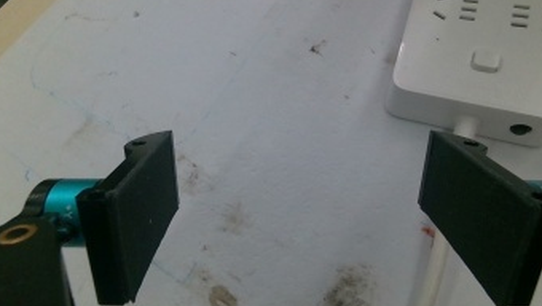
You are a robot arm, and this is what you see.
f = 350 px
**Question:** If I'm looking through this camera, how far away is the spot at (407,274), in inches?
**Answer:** It's roughly 6.8 in from the lens.

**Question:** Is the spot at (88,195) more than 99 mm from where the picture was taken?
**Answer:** no

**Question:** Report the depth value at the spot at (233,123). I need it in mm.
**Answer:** Roughly 225 mm from the viewpoint.

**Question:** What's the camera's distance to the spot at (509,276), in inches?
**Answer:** The camera is 2.9 in from the spot at (509,276).

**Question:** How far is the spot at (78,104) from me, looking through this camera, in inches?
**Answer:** Somewhere near 10.1 in.

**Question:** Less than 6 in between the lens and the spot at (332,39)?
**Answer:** no

